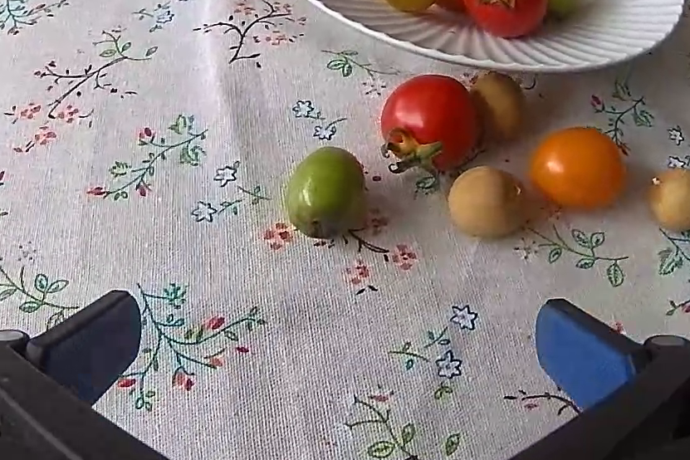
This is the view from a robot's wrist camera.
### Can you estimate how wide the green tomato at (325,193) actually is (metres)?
about 0.028 m

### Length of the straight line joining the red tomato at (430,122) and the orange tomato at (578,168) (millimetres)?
about 58 mm

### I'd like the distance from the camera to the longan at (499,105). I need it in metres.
about 0.238 m

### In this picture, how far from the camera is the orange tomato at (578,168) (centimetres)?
about 21.7 cm

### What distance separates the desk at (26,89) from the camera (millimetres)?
about 264 mm

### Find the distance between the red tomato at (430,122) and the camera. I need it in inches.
about 8.8 in

